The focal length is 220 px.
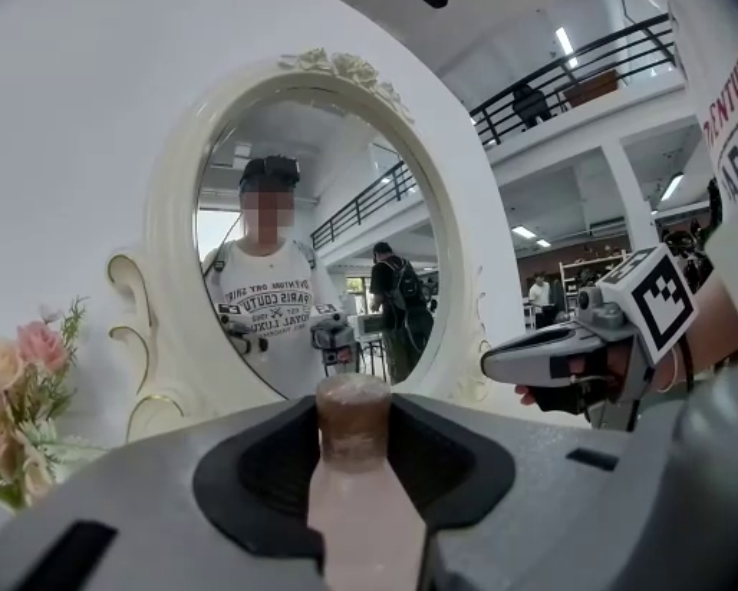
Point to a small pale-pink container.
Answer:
(359, 515)

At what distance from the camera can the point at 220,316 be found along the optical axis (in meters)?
0.184

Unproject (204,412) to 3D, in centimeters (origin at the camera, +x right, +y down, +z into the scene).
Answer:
(-15.2, 11.3, 15.7)

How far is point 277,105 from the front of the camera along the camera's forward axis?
0.849ft

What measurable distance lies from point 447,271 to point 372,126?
36.6 centimetres

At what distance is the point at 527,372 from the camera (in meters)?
0.168

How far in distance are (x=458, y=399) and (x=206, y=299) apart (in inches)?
18.22

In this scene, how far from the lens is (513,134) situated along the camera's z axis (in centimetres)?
236.8

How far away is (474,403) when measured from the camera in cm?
43.6

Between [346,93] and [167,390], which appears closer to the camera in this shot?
[167,390]

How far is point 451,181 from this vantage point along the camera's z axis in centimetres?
50.1

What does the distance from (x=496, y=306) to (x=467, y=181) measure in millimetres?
381

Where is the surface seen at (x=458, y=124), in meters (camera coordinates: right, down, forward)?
(0.376, -0.684, 0.712)

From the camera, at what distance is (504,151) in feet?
7.376

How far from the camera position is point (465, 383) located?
0.427m

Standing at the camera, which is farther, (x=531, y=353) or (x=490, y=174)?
(x=490, y=174)

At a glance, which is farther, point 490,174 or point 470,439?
point 490,174

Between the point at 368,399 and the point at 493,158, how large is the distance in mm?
3360
